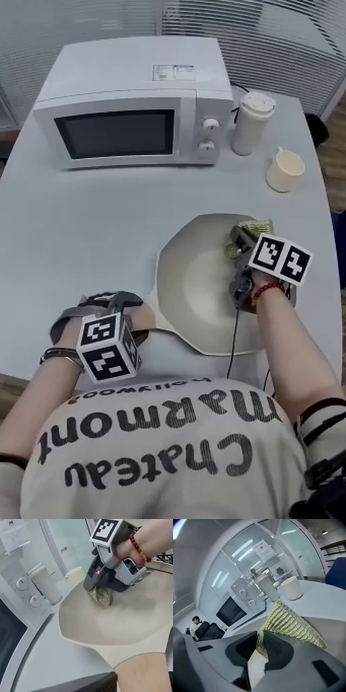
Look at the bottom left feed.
Estimate the distance between the camera and the pan located at x=127, y=616. Answer in a sentence.
It's about 24.8 cm away.

Which has the larger distance to the camera, the surface at x=108, y=629 or the scrubber located at x=100, y=597? Answer in a sentence.
The scrubber located at x=100, y=597 is further.

Is the surface at x=63, y=610 in excess of 16 cm from the lens? True or false?
true

